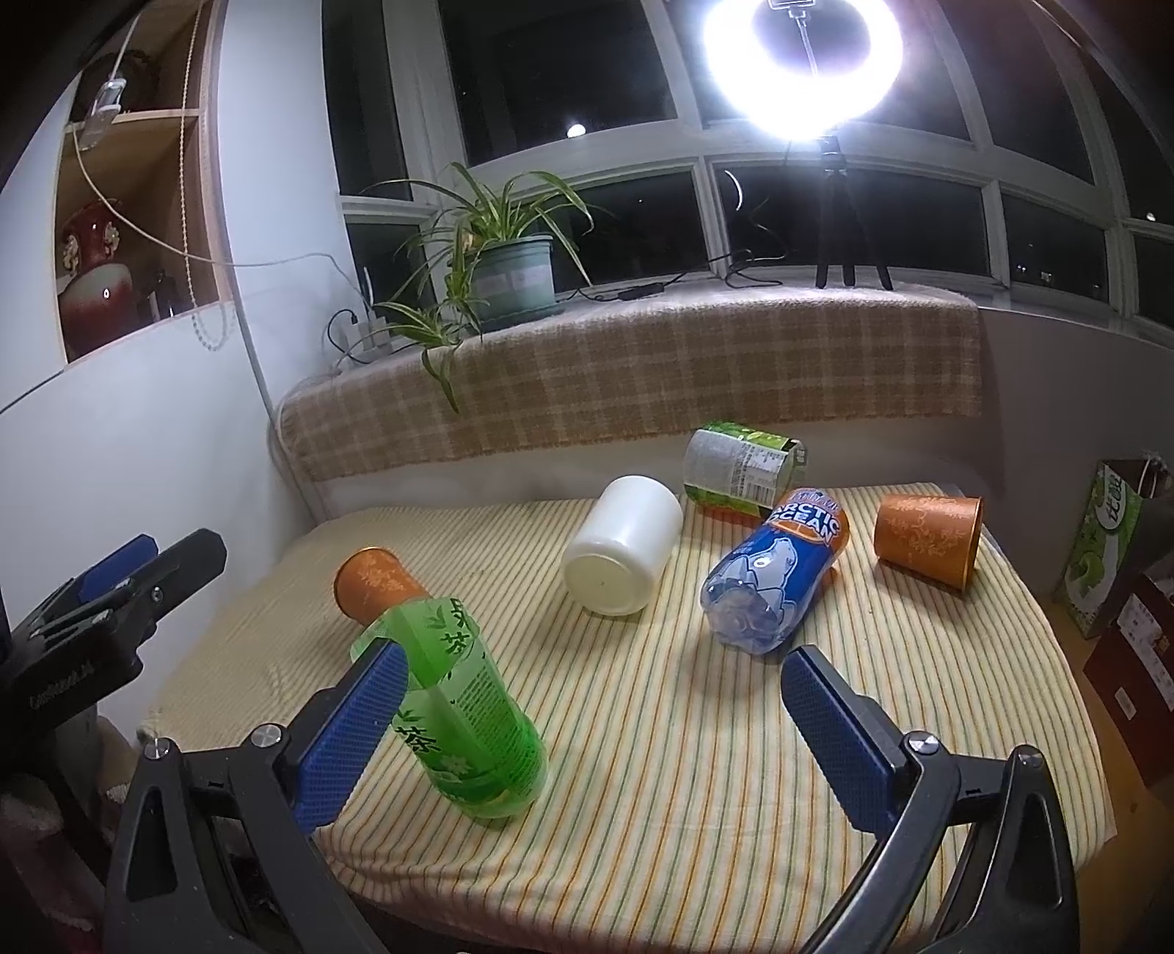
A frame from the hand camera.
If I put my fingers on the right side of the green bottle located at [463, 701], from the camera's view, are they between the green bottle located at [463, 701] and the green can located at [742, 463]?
yes

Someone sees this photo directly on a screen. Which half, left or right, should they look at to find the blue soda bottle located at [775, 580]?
right

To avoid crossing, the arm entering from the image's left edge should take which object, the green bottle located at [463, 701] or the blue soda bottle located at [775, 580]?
the green bottle

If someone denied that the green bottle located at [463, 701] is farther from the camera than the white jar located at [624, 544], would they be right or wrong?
right

